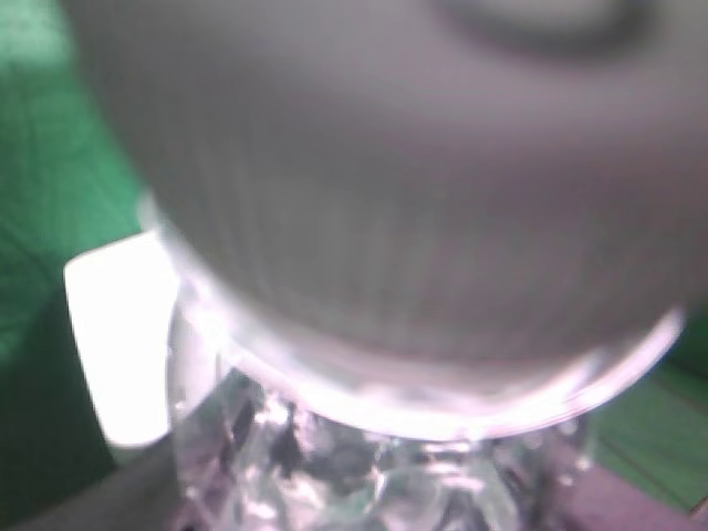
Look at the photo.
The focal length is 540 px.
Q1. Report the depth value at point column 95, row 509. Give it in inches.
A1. It's about 2.5 inches away.

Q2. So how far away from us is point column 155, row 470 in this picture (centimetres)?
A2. Approximately 7.2 centimetres.

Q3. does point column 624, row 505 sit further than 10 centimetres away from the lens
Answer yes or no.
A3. no

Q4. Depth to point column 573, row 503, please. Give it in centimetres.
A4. Roughly 6.6 centimetres.

